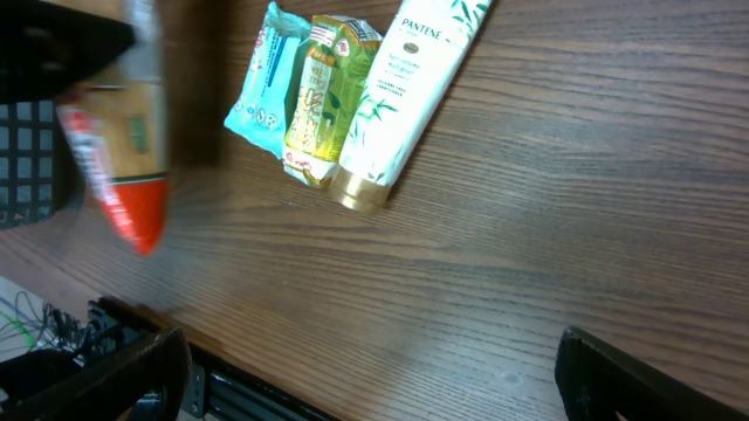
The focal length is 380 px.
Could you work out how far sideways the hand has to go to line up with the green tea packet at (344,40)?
left 2.3 centimeters
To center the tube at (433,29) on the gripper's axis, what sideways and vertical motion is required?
right 4.4 centimeters and up 7.6 centimeters
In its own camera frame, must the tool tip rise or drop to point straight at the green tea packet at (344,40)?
up
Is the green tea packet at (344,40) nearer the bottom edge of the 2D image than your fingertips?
no
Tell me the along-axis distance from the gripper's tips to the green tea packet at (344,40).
25.3 centimeters
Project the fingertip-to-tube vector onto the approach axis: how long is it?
23.7 centimeters
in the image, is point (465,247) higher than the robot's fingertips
yes
